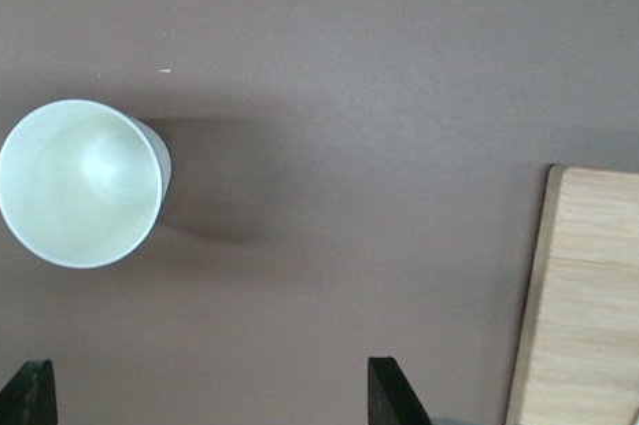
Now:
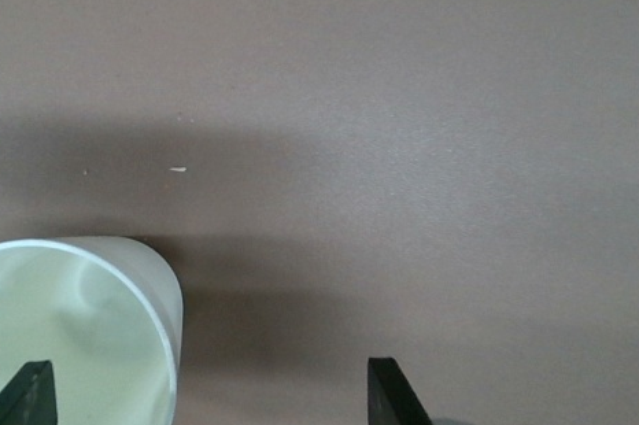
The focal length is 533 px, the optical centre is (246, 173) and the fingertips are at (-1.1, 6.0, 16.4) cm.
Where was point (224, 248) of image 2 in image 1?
[200, 128]
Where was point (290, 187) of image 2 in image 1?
[243, 81]
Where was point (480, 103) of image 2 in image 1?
[378, 17]
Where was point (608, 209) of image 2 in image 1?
[471, 92]
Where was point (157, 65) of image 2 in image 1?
out of view
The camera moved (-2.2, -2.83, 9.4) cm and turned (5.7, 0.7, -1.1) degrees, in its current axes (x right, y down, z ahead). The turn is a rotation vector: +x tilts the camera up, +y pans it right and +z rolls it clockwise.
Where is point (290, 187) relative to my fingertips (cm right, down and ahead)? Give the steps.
Same point in image 1: (243, 81)
Lens distortion: small
Without the rotation = (243, 81) rotated by (-5.7, -0.7, 1.1) degrees = (238, 135)
Disparity in x = 238 − 290 = -52 px
Pixels from centre = 238 − 246 = -8 px
Depth = (focal length × move right − pixels from centre × move ahead) / disparity = (533 × (-2.2) − (-8) × 9.4) / (-52) = (-1172.6 − (-75.2)) / (-52) = -1097.4 / (-52) = 21.1 cm
Right of the camera = (x − centre x) × depth / focal length = (290 − 246) × 21.1 / 533 = 1.7 cm
Down from the camera = (y − centre y) × depth / focal length = (187 − 173) × 21.1 / 533 = 0.6 cm
Offset = (right, down, depth) − fingertips = (1.7, 0.6, 21.1) − (-1.1, 6.0, 16.4) = (2.8, -5.4, 4.7) cm
Between the fingers? no
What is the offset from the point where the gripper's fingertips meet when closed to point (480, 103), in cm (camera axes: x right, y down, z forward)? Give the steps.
Same point in image 1: (378, 17)
Lens distortion: small
Without the rotation = (378, 17) rotated by (-5.7, -0.7, 1.1) degrees = (371, 76)
Disparity in x = 371 − 480 = -109 px
Pixels from centre = 371 − 246 = 125 px
Depth = (focal length × move right − pixels from centre × move ahead) / disparity = (533 × (-2.2) − 125 × 9.4) / (-109) = (-1172.6 − 1175) / (-109) = -2347.6 / (-109) = 21.5 cm
Right of the camera = (x − centre x) × depth / focal length = (480 − 246) × 21.5 / 533 = 9.4 cm
Down from the camera = (y − centre y) × depth / focal length = (103 − 173) × 21.5 / 533 = -2.8 cm
Offset = (right, down, depth) − fingertips = (9.4, -2.8, 21.5) − (-1.1, 6.0, 16.4) = (10.5, -8.8, 5.1) cm
Between the fingers? no
